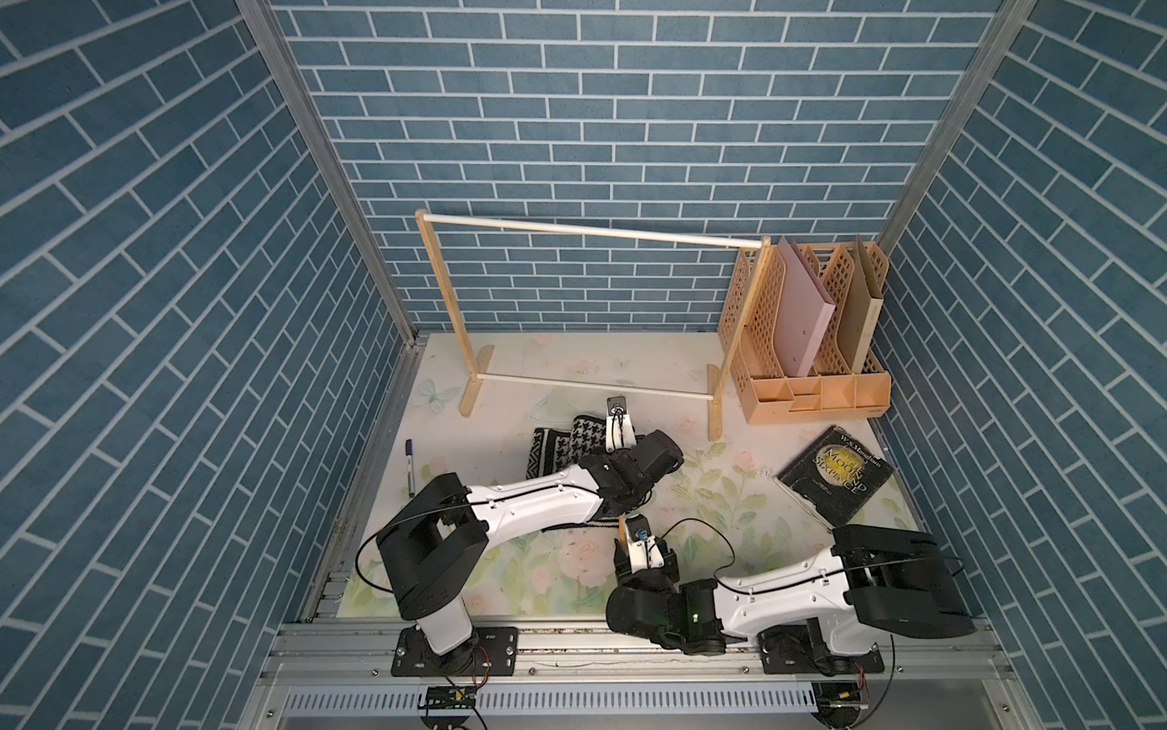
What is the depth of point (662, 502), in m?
0.93
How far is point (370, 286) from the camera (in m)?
1.08
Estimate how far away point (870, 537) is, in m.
0.47
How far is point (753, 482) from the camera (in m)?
0.96
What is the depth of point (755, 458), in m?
1.00
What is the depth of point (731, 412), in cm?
107.8
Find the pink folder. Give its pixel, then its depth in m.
(806, 308), 0.890 m
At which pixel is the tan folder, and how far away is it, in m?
(864, 300), 0.901 m
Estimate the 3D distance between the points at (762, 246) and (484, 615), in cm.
80.3
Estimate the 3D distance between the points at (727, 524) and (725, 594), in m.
0.35
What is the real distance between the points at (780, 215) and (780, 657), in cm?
87.2
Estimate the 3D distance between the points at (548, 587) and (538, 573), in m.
0.03
